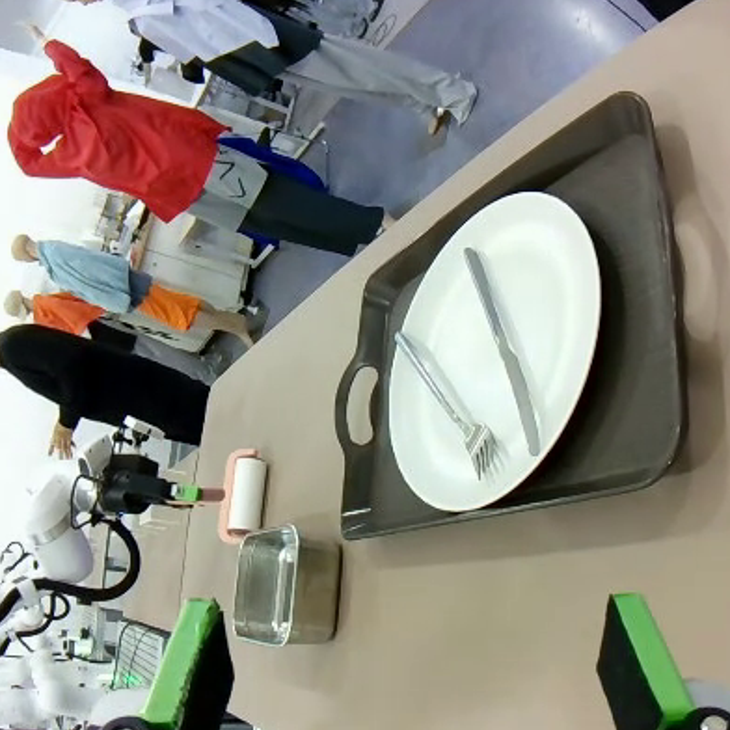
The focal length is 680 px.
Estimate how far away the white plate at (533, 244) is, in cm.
52.6
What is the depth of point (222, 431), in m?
1.181
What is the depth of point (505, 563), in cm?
47.9
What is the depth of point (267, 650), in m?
0.804
